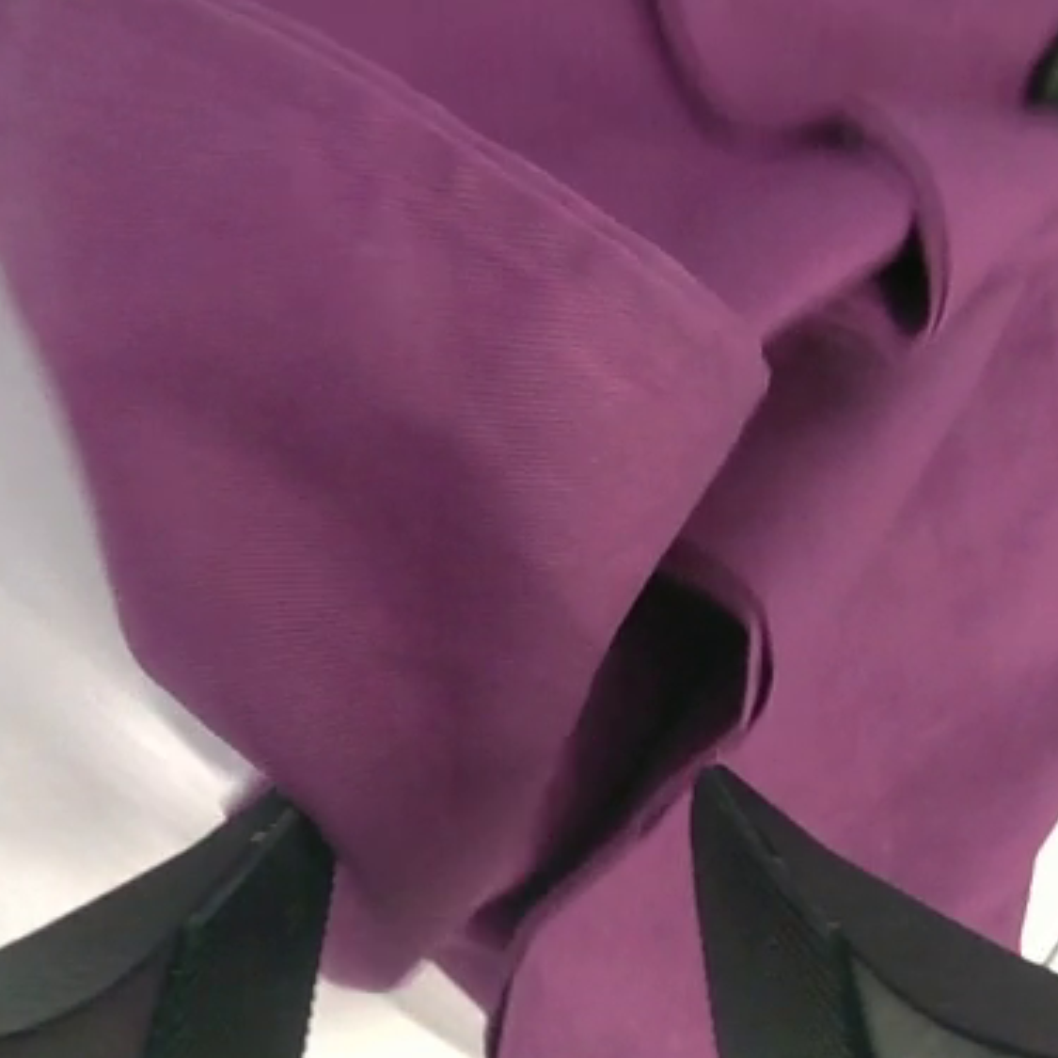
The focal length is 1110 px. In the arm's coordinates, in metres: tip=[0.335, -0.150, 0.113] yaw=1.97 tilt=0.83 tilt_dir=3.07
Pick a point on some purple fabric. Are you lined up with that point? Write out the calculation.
Purple fabric: pixel (492, 314)
Where the gripper would land if lowered straight down: (300, 682)
Error right in the image ≈ -0.010 m, ignoring height (the point only appears right of the landing spot because of the viewpoint)
Error up in the image ≈ 0.061 m
Image right, in the arm's axes = (cos(yaw), sin(yaw)) = (cos(1.97), sin(1.97)) = (-0.389, 0.921)
Image up, in the arm's axes = (-sin(yaw), cos(yaw)) = (-0.921, -0.389)
Move = error right × image right + error up × image up = -0.010 × (-0.389, 0.921) + 0.061 × (-0.921, -0.389) = (-0.052, -0.033) m
New position = tip + move = (0.335, -0.150) + (-0.052, -0.033) = (0.283, -0.183) m
Length of the move = √((-0.052)² + (-0.033)²) = 0.062 m
Lined up (within 0.02 m)? 0.062 ≥ 0.02, so no
